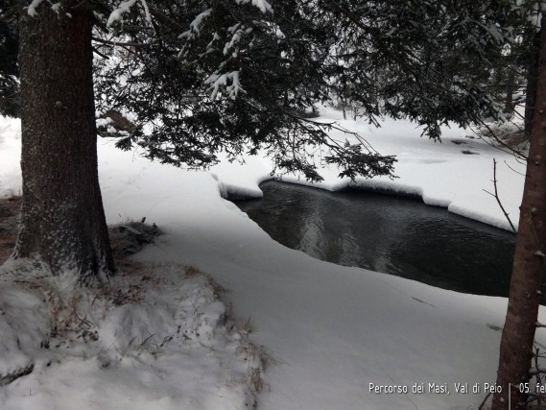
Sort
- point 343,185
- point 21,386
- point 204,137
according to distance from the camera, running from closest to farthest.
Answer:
point 21,386
point 204,137
point 343,185

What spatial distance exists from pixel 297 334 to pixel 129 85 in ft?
17.0

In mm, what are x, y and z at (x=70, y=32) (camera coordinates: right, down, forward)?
(-1997, -1706, 3753)

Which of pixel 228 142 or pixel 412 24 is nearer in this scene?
pixel 412 24

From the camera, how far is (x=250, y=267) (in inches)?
268

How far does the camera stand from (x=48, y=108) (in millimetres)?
3780

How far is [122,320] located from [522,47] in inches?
190

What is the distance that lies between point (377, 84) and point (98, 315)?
223 inches

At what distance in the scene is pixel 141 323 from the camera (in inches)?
148

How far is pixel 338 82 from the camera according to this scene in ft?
19.6

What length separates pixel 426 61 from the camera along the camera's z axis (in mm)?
5049

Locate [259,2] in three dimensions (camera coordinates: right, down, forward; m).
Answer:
(-0.09, -1.44, 2.66)

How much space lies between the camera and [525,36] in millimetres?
5502

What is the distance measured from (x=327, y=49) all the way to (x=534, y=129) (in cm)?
332

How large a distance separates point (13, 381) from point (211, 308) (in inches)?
72.2

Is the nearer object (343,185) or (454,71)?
(454,71)

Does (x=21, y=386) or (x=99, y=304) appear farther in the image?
(x=99, y=304)

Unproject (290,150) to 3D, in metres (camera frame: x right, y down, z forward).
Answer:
(0.38, -1.19, 8.09)

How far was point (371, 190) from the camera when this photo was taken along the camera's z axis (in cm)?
1828

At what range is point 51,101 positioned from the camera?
377 centimetres

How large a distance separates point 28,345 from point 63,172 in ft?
5.51

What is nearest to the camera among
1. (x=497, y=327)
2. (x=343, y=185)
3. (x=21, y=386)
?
(x=21, y=386)

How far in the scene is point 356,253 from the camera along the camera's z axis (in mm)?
11350
